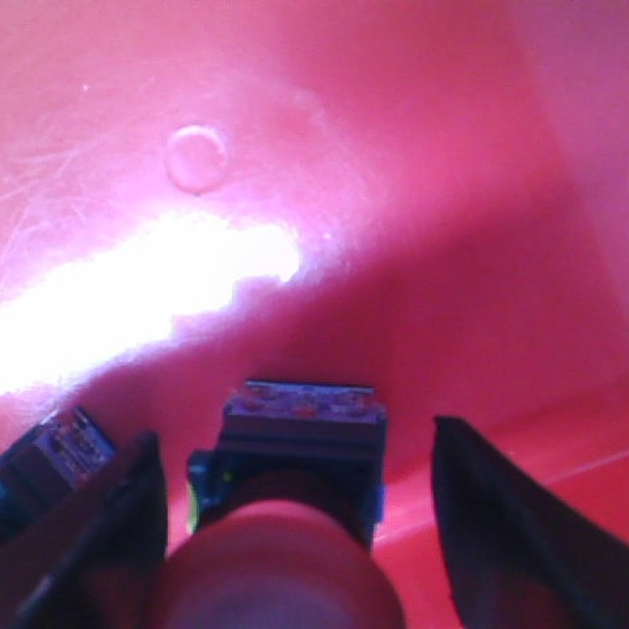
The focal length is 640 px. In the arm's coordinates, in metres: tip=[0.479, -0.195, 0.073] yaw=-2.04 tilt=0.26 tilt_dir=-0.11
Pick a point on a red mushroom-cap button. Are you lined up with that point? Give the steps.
Red mushroom-cap button: pixel (277, 556)
Where the gripper would land: (308, 476)
Gap right in the picture ≈ -0.002 m
Gap up in the picture ≈ 0.002 m
Picture right, in the arm's axes = (cos(yaw), sin(yaw)) = (cos(-2.04), sin(-2.04)) = (-0.452, -0.892)
Picture up, in the arm's axes = (-sin(yaw), cos(yaw)) = (0.892, -0.452)
Move = gap right × picture right + gap up × picture up = -0.002 × (-0.452, -0.892) + 0.002 × (0.892, -0.452) = (0.003, 0.001) m
New position = tip + move = (0.479, -0.195) + (0.003, 0.001) = (0.482, -0.194) m
Distance to move = √(0.003² + 0.001²) = 0.003 m
Lined up (within 0.02 m)? 0.003 < 0.02, so yes
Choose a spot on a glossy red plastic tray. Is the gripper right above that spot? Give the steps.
Glossy red plastic tray: pixel (400, 172)
Where the gripper would land: (308, 476)
Gap right in the picture ≈ 0.019 m
Gap up in the picture ≈ 0.057 m
Picture right, in the arm's axes = (cos(yaw), sin(yaw)) = (cos(-2.04), sin(-2.04)) = (-0.452, -0.892)
Picture up, in the arm's axes = (-sin(yaw), cos(yaw)) = (0.892, -0.452)
Move = gap right × picture right + gap up × picture up = 0.019 × (-0.452, -0.892) + 0.057 × (0.892, -0.452) = (0.042, -0.043) m
New position = tip + move = (0.479, -0.195) + (0.042, -0.043) = (0.521, -0.238) m
Distance to move = √(0.042² + (-0.043)²) = 0.060 m
Lined up (within 0.02 m)? 0.060 ≥ 0.02, so no
